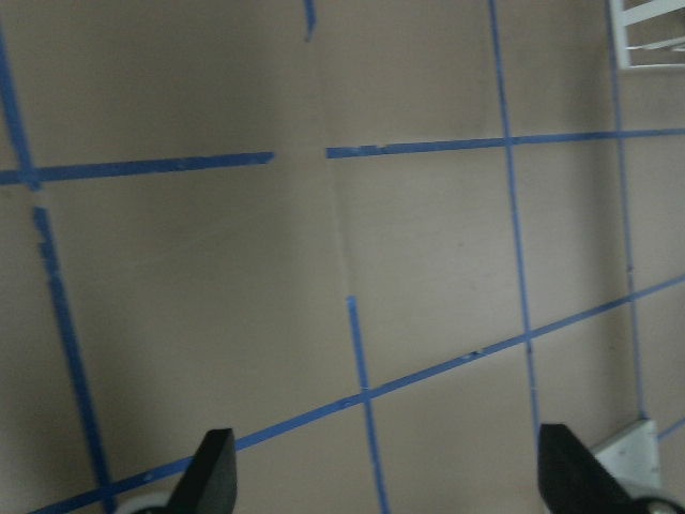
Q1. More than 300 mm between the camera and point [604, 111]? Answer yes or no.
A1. Yes.

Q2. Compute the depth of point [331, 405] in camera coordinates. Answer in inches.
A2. 18.9 in.

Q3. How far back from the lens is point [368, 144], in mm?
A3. 487 mm.

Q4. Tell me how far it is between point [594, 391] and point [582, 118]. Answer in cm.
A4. 38.0 cm.

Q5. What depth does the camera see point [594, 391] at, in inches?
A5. 27.7 in.

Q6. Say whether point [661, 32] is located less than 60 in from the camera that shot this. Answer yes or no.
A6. Yes.

